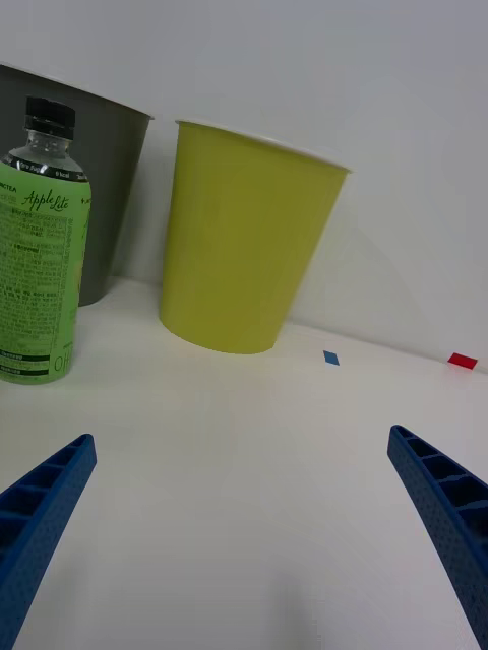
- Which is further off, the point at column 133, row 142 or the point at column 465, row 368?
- That's the point at column 465, row 368.
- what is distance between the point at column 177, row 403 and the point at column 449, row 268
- 0.465m
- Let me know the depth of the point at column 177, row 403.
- Roughly 0.348m from the viewpoint.
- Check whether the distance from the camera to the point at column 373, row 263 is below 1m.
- yes
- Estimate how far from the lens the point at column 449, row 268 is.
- 0.591m or so.
